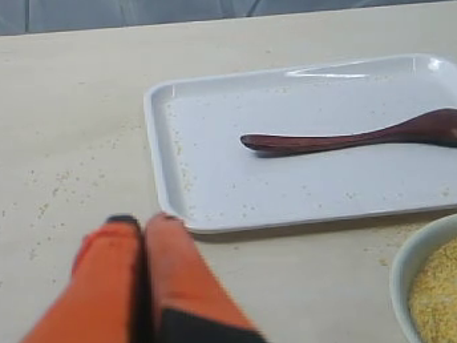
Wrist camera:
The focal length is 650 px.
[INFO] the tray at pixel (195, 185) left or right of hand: right
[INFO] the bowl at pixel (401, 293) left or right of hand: right
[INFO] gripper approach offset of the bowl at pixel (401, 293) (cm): 16.5
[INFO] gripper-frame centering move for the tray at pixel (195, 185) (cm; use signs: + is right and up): [3.9, -15.7]
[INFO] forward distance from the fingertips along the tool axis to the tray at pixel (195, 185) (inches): 12.3
